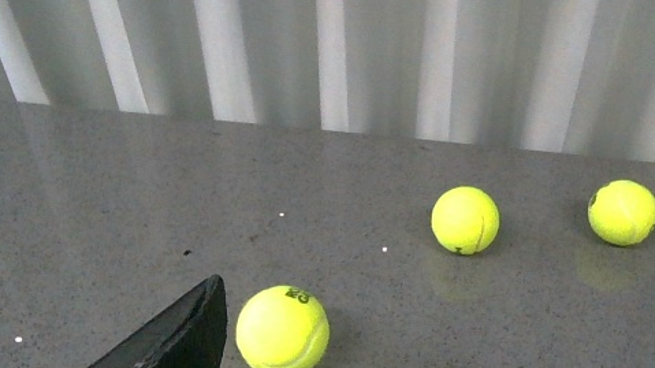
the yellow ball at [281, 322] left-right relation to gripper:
left
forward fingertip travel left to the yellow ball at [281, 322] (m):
0.20
